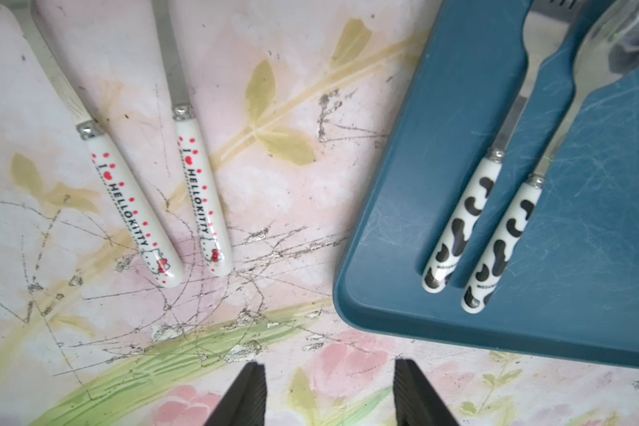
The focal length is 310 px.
fingertips → the Hello Kitty fork located at (123,201): 120 millimeters
